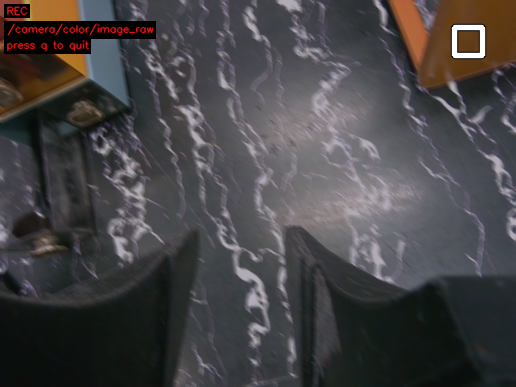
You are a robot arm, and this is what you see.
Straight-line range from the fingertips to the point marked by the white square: 26 cm.
